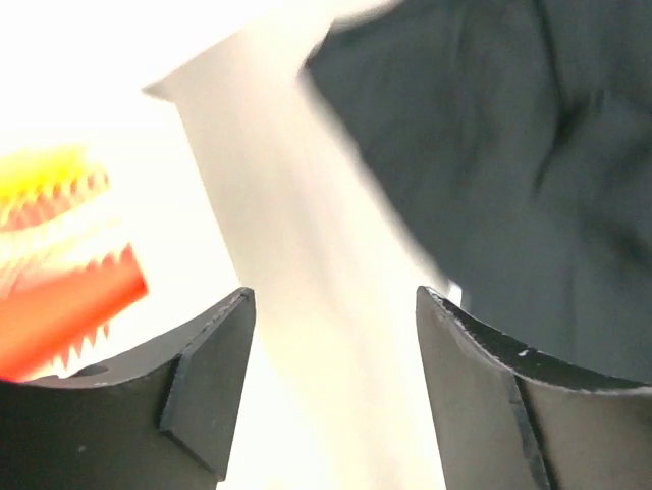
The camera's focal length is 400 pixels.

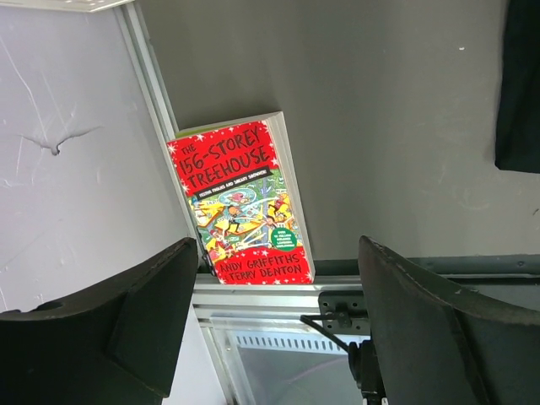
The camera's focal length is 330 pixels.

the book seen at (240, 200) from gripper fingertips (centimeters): 23.2
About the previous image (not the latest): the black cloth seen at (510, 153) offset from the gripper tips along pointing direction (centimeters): 16.4
